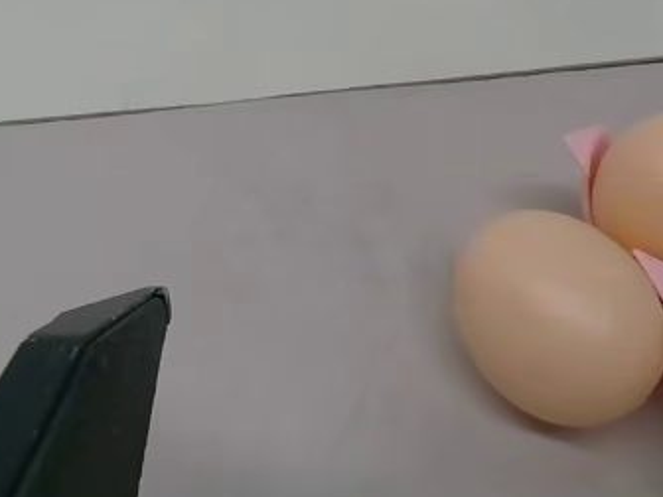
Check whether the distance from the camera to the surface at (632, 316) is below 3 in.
nope

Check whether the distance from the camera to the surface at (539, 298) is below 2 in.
nope

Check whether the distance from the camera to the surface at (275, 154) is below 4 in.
nope

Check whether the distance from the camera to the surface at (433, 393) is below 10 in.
yep

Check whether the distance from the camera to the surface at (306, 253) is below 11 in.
yep

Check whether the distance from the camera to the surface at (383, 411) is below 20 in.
yep

